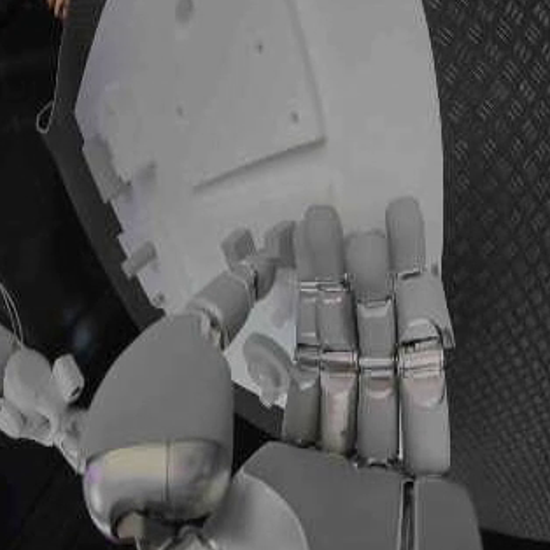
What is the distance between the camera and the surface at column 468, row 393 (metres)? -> 0.120 m.
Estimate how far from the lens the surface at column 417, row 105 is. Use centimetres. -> 7.6 cm.
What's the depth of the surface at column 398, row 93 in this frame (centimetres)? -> 7.9 cm.
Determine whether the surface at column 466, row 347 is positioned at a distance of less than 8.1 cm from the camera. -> Nope.
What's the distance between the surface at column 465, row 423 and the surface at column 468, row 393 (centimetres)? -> 3.0 cm.
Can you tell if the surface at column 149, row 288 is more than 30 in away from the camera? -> Nope.
